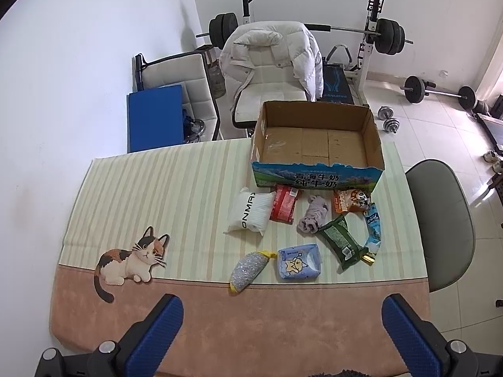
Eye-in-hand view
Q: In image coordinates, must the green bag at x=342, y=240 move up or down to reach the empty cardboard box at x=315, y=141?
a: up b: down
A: a
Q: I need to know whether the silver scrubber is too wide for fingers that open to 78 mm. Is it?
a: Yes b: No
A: b
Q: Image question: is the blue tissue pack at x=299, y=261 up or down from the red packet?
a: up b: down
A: b
